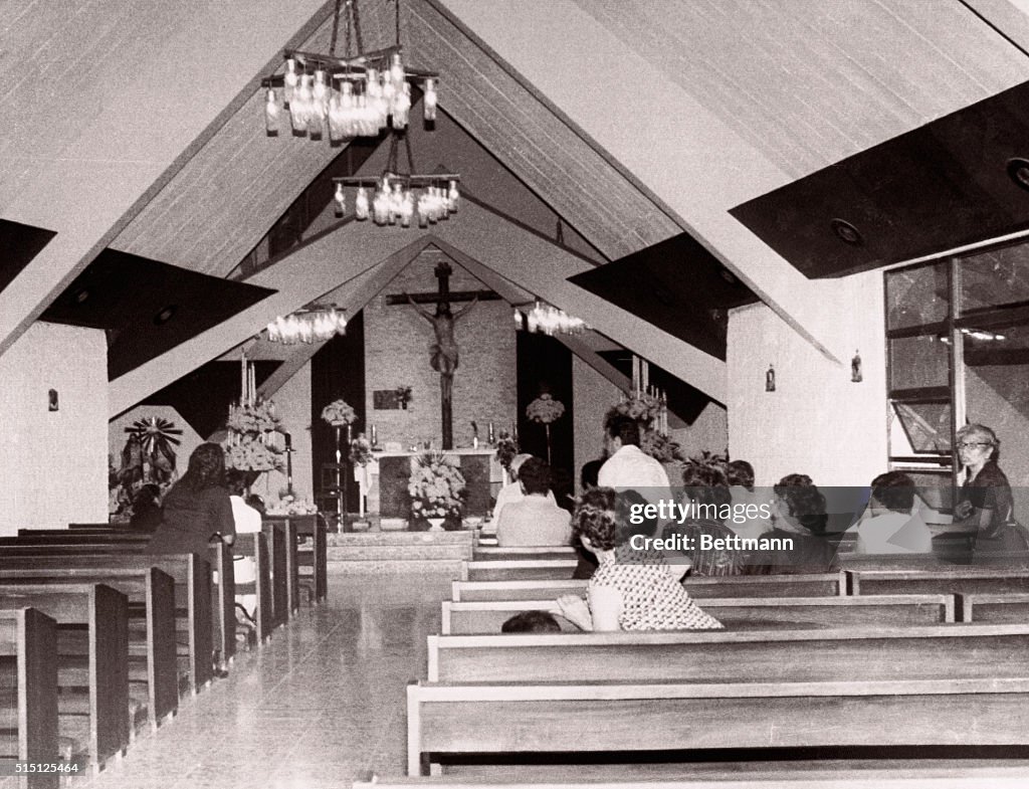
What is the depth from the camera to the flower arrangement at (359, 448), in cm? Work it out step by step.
Edges: (361, 433), (361, 466)
True size across the view ~ 39.3 cm
Size in the image = 466 - 433 = 33 px
Focal length ~ 1240 px
Depth = focal length * true size / size in the image = 1240 * 39.3 / 33 = 1476.7 cm
